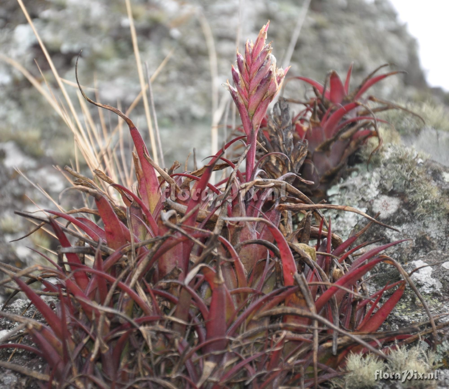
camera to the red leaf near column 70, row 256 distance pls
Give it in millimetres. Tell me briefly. Depth: 455 millimeters.
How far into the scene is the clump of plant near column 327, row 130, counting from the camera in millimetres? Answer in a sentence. The depth is 630 millimeters.
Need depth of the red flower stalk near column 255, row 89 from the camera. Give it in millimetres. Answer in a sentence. It's roughly 446 millimeters from the lens.
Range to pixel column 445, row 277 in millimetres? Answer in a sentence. It's roughly 542 millimeters from the lens.
